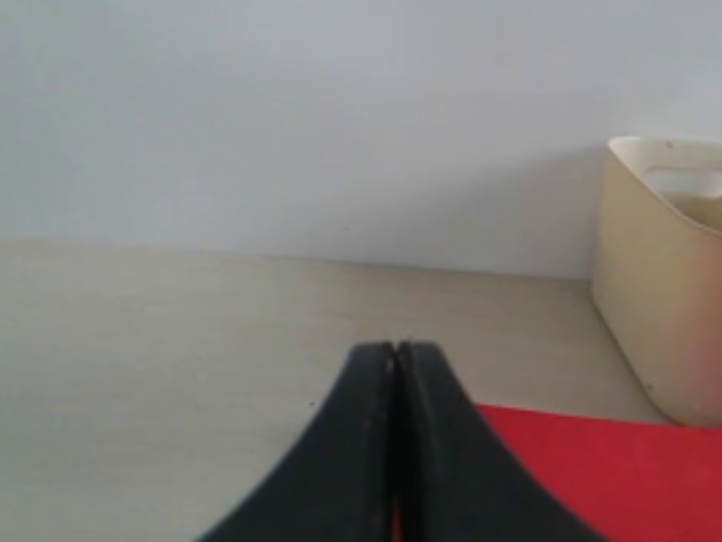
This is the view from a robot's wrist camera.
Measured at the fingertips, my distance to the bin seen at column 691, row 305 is 43 cm.
